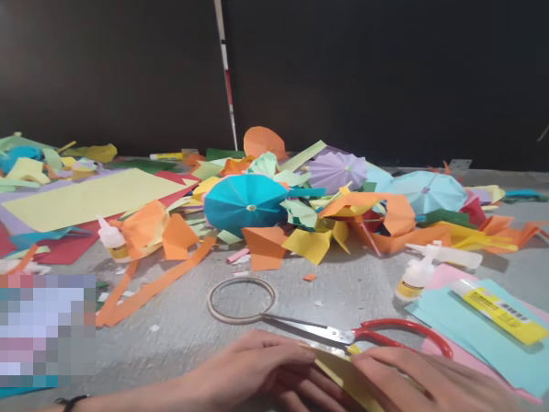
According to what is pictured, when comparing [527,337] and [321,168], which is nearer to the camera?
[527,337]

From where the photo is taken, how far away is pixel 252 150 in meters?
0.748

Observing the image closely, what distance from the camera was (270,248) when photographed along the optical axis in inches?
17.32

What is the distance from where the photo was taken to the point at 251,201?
461 millimetres

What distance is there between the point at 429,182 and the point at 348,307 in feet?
1.152

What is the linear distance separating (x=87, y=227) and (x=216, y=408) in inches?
18.12

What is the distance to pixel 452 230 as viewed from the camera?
0.461 meters

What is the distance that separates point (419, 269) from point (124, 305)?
0.364 meters

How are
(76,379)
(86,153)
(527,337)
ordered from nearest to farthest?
(76,379), (527,337), (86,153)

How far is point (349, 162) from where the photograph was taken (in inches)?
23.46

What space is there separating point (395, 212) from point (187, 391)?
0.386 meters

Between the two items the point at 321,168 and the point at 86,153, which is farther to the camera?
the point at 86,153

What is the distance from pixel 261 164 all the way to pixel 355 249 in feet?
0.846

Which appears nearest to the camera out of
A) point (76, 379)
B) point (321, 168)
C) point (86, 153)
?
point (76, 379)

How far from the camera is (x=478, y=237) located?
1.494 feet

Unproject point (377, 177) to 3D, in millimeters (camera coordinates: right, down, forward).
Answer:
(214, -77, 637)

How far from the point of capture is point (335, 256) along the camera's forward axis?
0.452 meters

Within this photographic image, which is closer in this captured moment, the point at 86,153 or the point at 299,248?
the point at 299,248

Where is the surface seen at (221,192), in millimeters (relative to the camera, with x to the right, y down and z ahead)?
(-80, -26, 463)

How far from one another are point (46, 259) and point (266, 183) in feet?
1.232

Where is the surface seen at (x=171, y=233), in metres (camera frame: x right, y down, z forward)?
(-0.151, 0.054, 0.436)

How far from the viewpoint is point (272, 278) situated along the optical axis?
1.304 feet

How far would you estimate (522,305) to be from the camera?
13.92 inches
